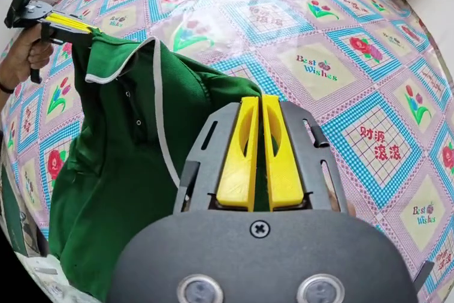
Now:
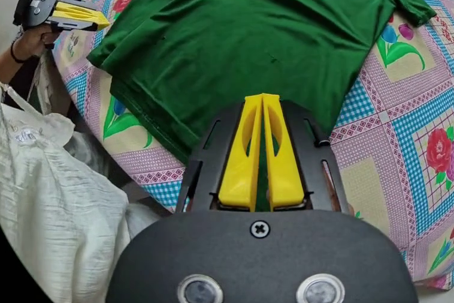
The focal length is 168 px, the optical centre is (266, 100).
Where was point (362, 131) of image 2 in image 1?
hidden
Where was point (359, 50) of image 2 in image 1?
hidden
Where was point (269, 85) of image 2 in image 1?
hidden
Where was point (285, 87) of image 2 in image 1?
hidden
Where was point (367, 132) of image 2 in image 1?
hidden
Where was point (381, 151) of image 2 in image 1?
hidden
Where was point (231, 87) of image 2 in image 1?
hidden
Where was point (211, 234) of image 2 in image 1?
on the gripper
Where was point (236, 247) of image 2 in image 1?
on the gripper
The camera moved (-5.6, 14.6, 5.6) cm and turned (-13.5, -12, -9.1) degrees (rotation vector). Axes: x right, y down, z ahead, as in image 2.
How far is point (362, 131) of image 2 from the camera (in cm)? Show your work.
Match in image 1: hidden, so can't triangulate
Estimated depth: about 26.5 cm
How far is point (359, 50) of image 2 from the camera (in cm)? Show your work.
Match in image 1: hidden, so can't triangulate
Estimated depth: about 27.7 cm
